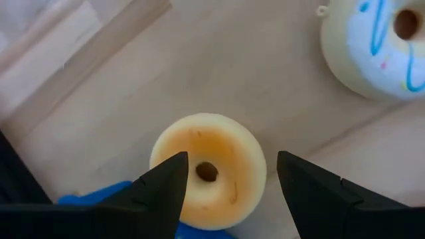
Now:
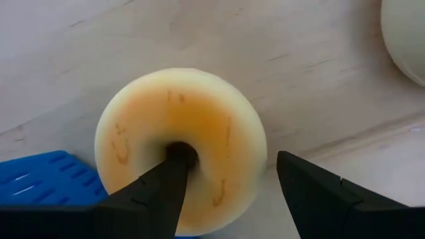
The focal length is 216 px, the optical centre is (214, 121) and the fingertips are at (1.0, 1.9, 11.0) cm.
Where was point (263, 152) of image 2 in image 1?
[263, 163]
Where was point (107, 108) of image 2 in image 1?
[155, 146]
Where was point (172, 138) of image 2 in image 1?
[198, 160]
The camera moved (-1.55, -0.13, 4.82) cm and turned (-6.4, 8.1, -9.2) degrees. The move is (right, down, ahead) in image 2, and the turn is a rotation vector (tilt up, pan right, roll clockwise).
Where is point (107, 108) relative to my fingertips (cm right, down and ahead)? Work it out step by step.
Same point in image 1: (155, 146)
Lens distortion: small
Without the rotation = (155, 146) rotated by (6.4, -8.1, 9.2) degrees = (120, 110)
Shift in x = 120 − 107 = 13 px
Pixels from centre = 120 − 214 = -94 px
Depth = (focal length × move right − pixels from centre × move ahead) ÷ shift = (216 × (-1.55) − (-94) × 4.82) ÷ 13 = (-334.8 − (-453.08)) ÷ 13 = 118.28 ÷ 13 = 9.1 cm
Right of the camera = (x − centre x) × depth ÷ focal length = (107 − 214) × 9.1 ÷ 216 = -4.5 cm
Down from the camera = (y − centre y) × depth ÷ focal length = (108 − 121) × 9.1 ÷ 216 = -0.5 cm
Offset = (right, down, depth) − fingertips = (-4.5, -0.5, 9.1) − (1.0, 1.9, 11.0) = (-5.5, -2.4, -1.9) cm
Between the fingers? no
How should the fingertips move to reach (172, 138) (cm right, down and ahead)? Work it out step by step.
Same point in image 1: (198, 160)
Lens distortion: small, but there's too little parallax to triangulate reliably
Depth ≈ 9.2 cm
Right of the camera = (x − centre x) × depth ÷ focal length = (172 − 214) × 9.2 ÷ 216 = -1.8 cm
Down from the camera = (y − centre y) × depth ÷ focal length = (138 − 121) × 9.2 ÷ 216 = 0.7 cm
Offset = (right, down, depth) − fingertips = (-1.8, 0.7, 9.2) − (1.0, 1.9, 11.0) = (-2.8, -1.2, -1.8) cm
Between the fingers? maybe
